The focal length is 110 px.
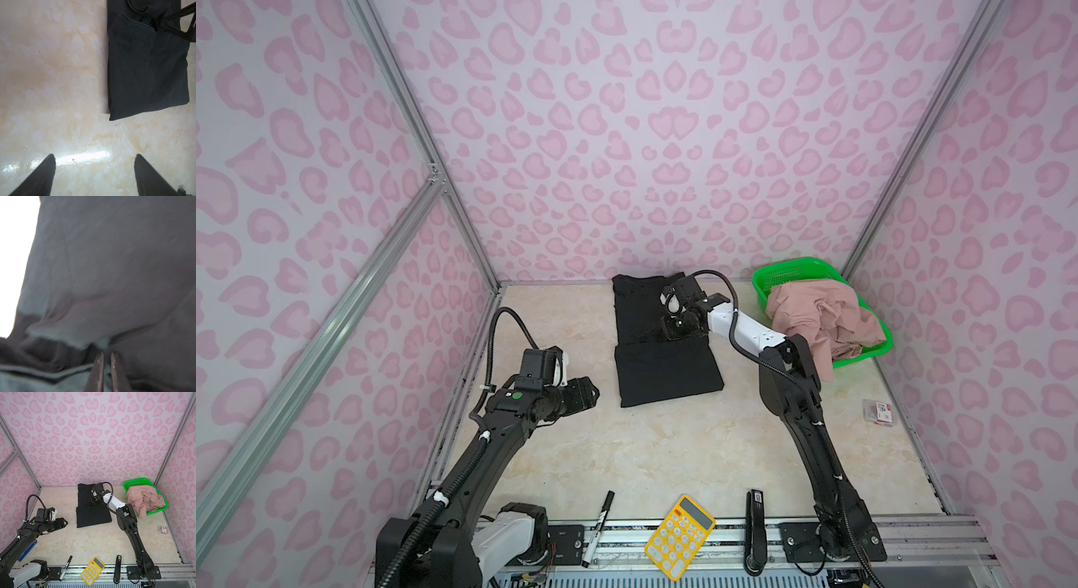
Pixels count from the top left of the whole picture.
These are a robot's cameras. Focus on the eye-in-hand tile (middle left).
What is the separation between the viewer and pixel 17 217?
0.178 metres

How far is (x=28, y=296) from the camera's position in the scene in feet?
0.498

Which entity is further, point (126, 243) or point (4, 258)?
point (4, 258)

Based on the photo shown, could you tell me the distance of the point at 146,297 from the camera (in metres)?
0.098

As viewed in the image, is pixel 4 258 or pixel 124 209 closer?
pixel 124 209

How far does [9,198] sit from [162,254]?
0.237 meters

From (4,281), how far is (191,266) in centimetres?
23.7

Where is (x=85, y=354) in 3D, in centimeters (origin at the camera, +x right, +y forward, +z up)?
(-1.2, 11.8, -5.7)

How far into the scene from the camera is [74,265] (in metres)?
0.126

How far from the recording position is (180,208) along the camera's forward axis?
0.092m

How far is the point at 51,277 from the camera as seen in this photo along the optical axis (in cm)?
13.7

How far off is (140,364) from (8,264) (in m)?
0.214

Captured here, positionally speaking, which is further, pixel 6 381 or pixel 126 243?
pixel 6 381

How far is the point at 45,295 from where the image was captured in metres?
0.139

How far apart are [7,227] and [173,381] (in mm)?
273

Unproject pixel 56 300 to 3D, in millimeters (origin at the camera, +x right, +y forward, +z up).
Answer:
(-45, 131, -7)

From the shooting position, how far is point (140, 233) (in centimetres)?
10.4
